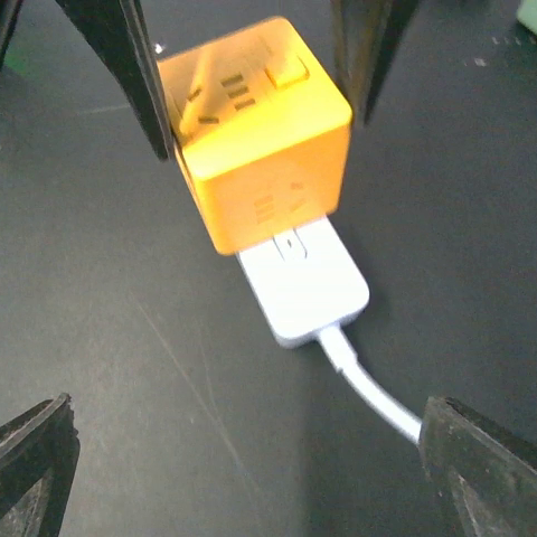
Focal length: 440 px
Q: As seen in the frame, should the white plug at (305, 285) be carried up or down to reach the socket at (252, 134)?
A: Up
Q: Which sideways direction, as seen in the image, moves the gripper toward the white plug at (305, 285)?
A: Right
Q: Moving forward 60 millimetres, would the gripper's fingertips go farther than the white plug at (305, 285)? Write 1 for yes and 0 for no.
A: 0
